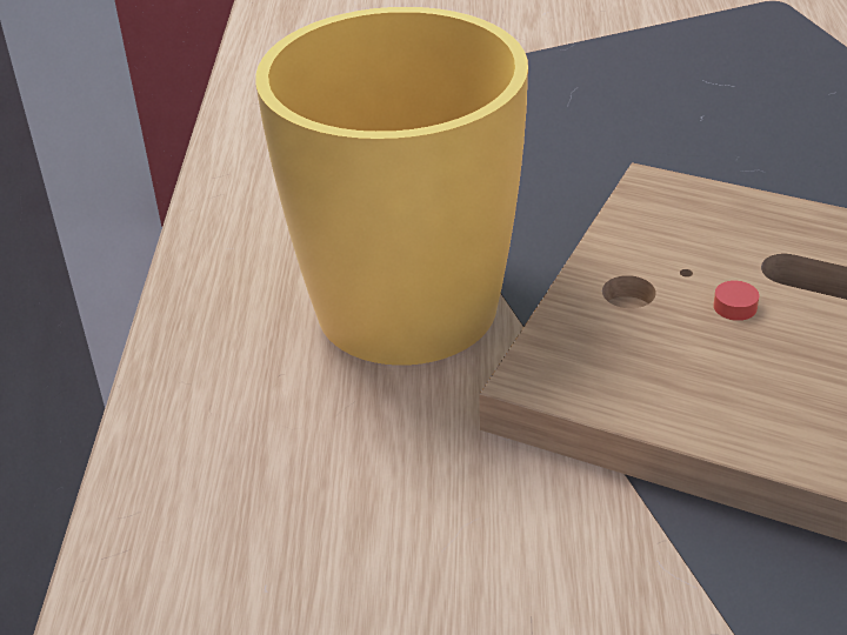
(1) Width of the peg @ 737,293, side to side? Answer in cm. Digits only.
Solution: 1.6
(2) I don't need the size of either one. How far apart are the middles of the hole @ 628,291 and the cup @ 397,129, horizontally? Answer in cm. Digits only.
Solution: 8.7
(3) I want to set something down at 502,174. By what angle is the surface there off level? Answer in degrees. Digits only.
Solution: 86
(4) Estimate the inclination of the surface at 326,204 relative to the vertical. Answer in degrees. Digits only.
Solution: 4
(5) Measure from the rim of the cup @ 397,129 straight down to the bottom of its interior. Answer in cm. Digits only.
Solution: 10.3
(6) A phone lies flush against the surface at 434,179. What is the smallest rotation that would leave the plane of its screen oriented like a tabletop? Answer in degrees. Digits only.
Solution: 87
